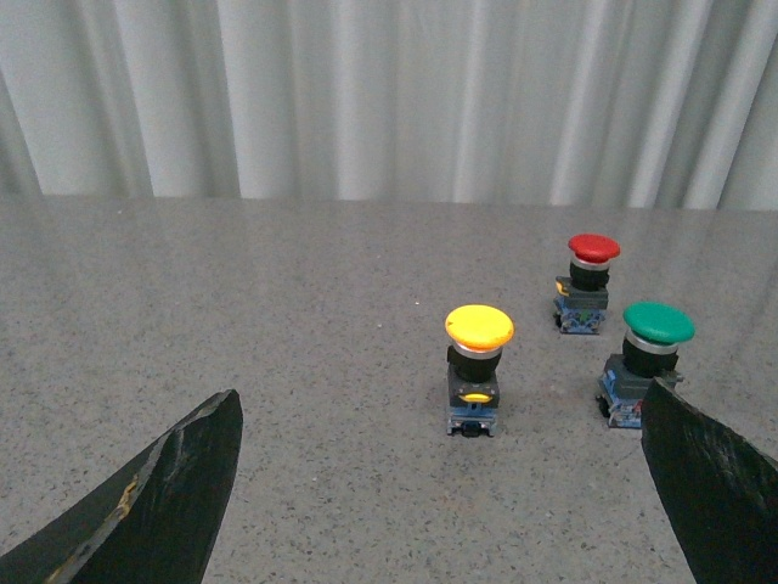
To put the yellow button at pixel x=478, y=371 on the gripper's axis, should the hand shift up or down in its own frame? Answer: Down
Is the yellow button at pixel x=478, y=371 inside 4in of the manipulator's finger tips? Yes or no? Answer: No
